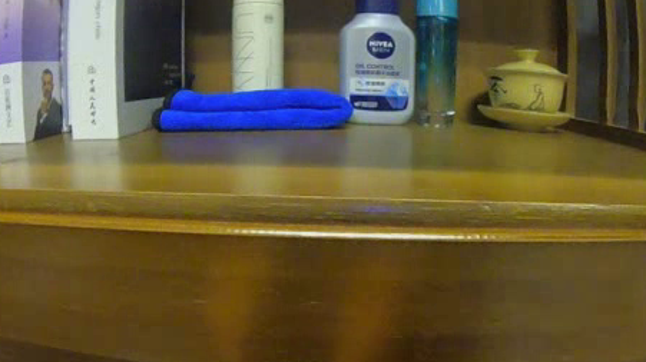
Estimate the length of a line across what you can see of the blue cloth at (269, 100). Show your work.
Real size: about 13.0 cm
Opposite edges: (168, 99), (348, 101)
Size in pixels = sqrt((348 - 168)^2 + (101 - 99)^2) = 180 px
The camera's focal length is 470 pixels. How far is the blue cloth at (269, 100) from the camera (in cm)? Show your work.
Distance = focal length * real size / size in pixels = 470 * 13.0 / 180 = 33.9 cm
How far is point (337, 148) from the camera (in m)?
0.24
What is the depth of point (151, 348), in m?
0.15
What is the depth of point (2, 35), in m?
0.26
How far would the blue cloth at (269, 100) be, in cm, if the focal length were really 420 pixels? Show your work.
Distance = focal length * real size / size in pixels = 420 * 13.0 / 180 = 30.3 cm
